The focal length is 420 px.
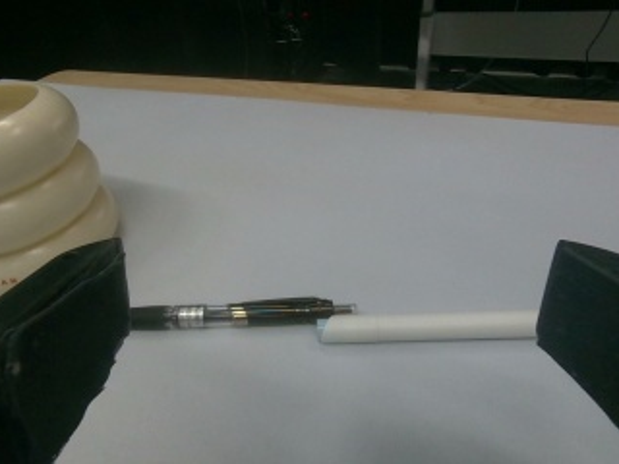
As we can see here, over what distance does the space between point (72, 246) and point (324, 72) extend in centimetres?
209.6

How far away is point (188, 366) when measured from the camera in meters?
0.198

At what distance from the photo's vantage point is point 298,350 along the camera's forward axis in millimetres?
200

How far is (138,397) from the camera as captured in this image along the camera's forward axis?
0.613 ft

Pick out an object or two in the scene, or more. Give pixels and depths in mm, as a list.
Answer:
- pens (236, 312): 211 mm

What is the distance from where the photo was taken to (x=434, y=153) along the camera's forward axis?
1.076ft

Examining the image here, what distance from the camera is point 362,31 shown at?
1.698 meters

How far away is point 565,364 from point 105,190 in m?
0.263

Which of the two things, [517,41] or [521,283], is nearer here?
[521,283]

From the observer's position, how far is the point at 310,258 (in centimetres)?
24.9

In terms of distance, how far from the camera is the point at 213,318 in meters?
0.211

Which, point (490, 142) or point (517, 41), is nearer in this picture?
point (490, 142)

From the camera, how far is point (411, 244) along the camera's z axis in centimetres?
25.2

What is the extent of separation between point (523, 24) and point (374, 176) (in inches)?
57.90

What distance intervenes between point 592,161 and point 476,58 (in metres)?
1.804

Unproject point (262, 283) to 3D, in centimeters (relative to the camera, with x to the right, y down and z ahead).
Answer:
(-2.7, 2.9, 23.6)

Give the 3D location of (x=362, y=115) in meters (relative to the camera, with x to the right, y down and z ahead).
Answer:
(0.049, -0.109, 0.393)

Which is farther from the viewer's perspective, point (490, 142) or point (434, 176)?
point (490, 142)
